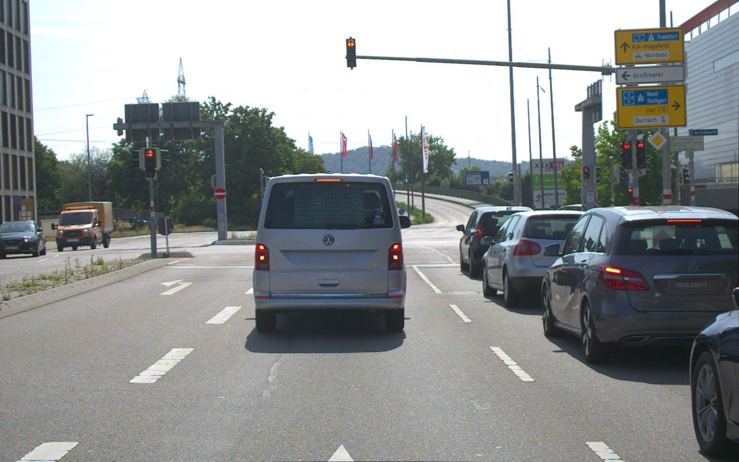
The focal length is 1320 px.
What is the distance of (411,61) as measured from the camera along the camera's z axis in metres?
37.9

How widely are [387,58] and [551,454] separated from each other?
3044 cm

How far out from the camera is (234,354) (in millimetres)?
14072

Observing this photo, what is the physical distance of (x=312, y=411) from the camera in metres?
10.1

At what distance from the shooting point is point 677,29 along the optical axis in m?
37.6

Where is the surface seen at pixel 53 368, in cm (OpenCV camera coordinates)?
(-306, 138, 1288)

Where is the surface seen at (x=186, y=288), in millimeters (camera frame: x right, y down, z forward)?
(-3475, 1180, 25350)

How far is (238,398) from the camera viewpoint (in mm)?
10699

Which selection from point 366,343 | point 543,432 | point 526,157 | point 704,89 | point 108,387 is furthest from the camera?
point 526,157

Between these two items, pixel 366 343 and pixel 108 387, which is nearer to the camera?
pixel 108 387

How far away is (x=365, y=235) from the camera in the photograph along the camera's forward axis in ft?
51.4

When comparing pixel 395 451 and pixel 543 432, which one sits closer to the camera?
pixel 395 451

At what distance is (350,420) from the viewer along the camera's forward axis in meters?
9.63

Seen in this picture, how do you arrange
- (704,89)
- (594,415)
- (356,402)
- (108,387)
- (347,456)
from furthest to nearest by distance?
(704,89)
(108,387)
(356,402)
(594,415)
(347,456)

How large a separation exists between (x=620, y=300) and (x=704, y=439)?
4429mm

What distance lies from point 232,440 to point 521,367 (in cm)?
478

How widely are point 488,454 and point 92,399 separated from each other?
153 inches

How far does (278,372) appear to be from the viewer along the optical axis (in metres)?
12.5

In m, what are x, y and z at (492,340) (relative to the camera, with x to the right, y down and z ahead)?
(1.47, 1.33, 15.44)

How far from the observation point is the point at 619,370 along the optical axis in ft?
40.8

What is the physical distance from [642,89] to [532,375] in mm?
26866

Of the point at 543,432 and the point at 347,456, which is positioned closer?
the point at 347,456

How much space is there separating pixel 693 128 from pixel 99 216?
1586 inches
